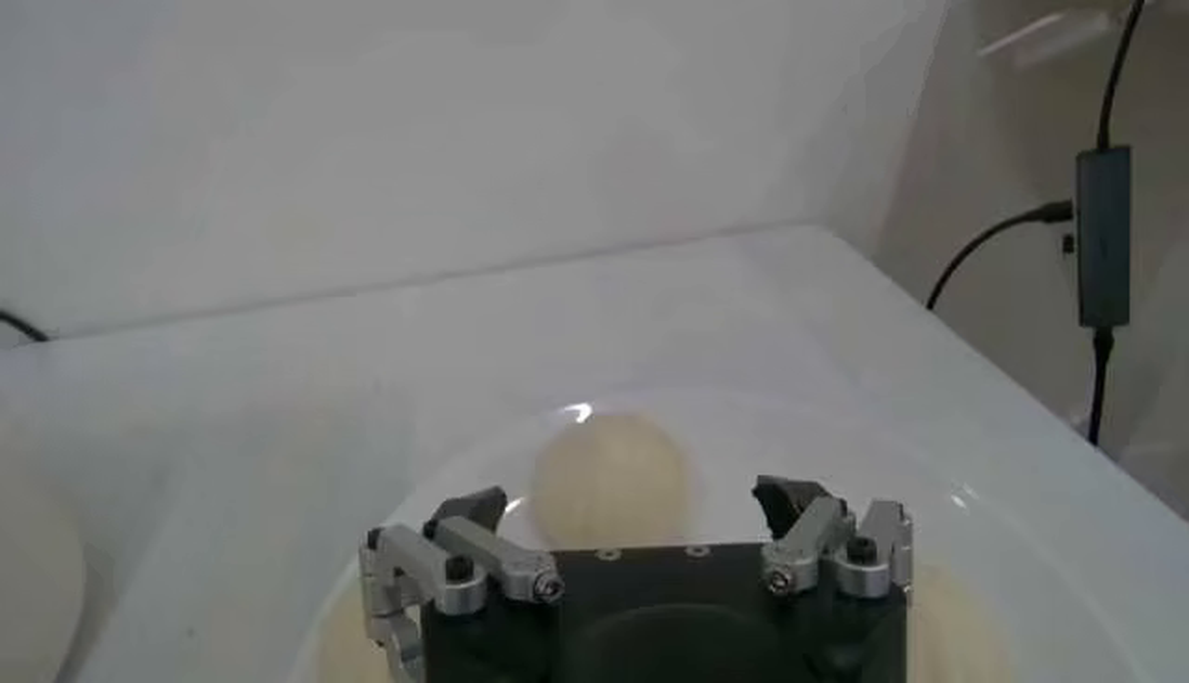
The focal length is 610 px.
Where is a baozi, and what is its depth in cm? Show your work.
Position in the image: (614, 474)
Edges: (529, 483), (689, 478)
Size in the image = sqrt((689 - 529)**2 + (483 - 478)**2) = 160 px
True size ~ 9.0 cm
Depth = focal length * true size / size in the image = 610 * 9.0 / 160 = 34.3 cm
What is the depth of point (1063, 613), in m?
0.245
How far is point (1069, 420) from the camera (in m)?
0.663
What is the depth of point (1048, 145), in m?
0.592
